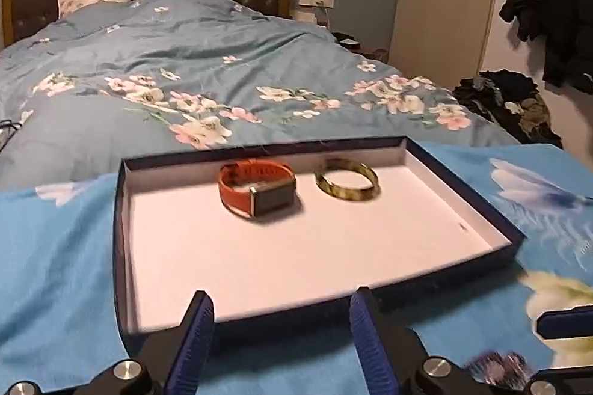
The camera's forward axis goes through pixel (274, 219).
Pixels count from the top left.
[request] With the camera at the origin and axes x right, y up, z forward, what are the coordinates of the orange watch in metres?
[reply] [-0.018, 0.011, 0.284]
